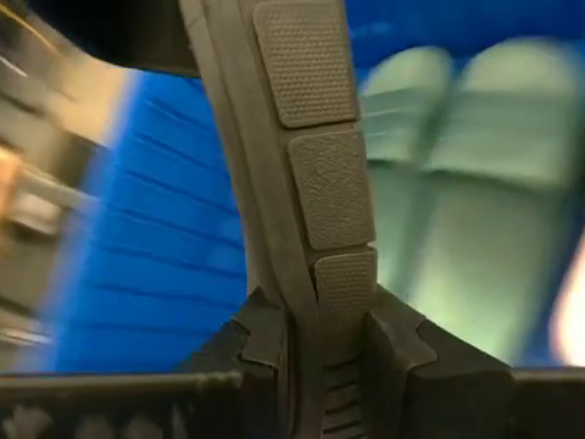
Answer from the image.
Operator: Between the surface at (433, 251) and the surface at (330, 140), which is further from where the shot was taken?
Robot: The surface at (433, 251) is further.
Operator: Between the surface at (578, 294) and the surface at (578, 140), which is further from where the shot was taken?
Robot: The surface at (578, 140) is further.
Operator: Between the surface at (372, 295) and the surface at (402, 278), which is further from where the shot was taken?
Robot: The surface at (402, 278) is further.
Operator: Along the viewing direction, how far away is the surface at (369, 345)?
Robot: 7.9 cm, roughly.
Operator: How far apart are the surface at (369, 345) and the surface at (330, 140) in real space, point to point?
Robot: About 4.1 cm apart.
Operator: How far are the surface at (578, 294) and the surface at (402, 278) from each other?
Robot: 13.3 cm or so.
